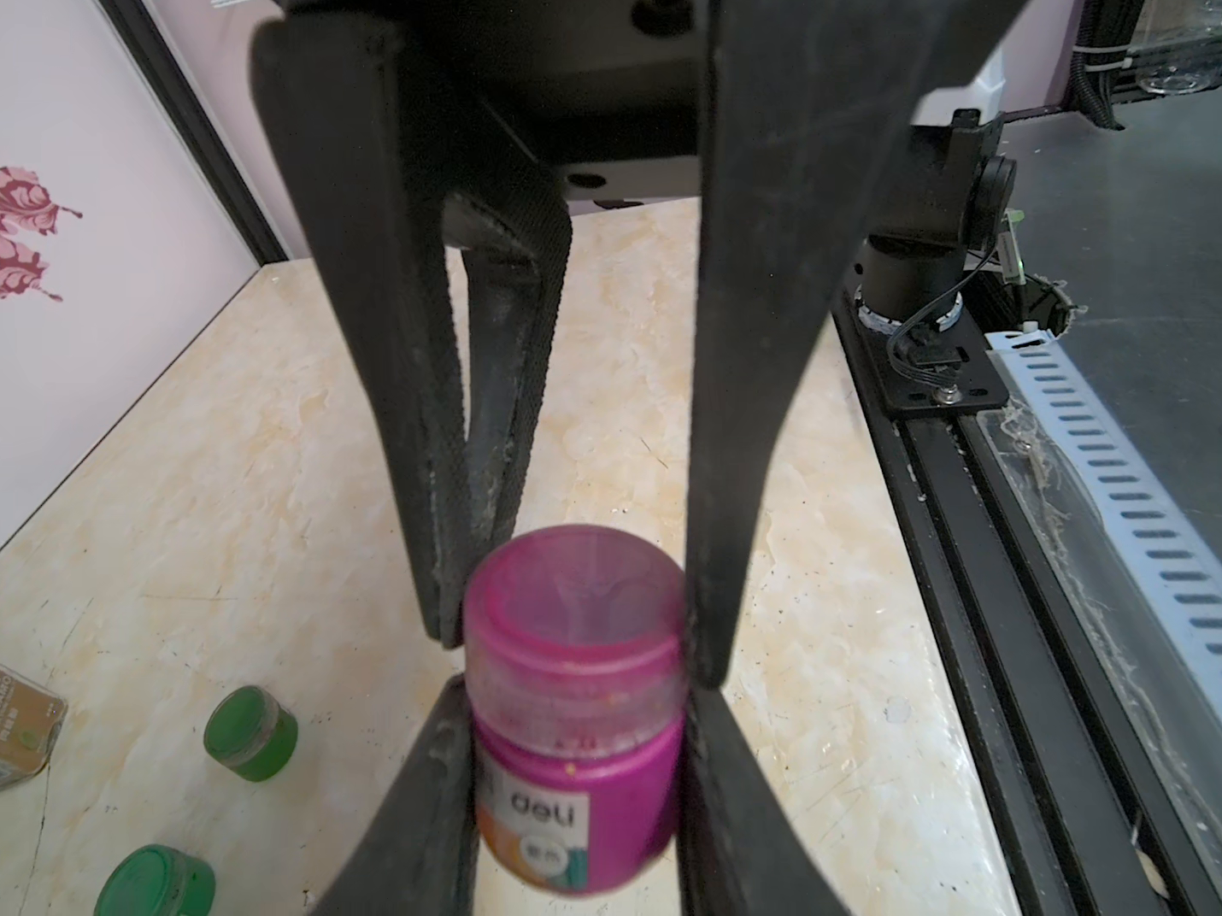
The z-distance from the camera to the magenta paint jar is seven centimetres.
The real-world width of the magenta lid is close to three centimetres.
